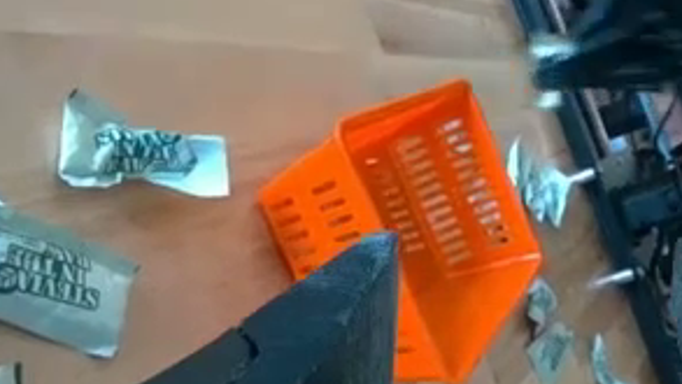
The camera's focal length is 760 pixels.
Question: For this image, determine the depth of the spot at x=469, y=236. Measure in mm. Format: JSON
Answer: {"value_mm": 423}

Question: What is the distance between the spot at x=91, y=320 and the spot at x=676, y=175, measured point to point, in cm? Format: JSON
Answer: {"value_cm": 61.3}

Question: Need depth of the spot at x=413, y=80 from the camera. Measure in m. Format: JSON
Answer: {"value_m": 0.490}

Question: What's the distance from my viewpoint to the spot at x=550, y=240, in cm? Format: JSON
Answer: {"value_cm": 59.7}

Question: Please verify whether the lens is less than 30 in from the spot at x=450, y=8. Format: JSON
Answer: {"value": true}

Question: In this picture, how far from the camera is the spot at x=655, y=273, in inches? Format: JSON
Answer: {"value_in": 29.2}

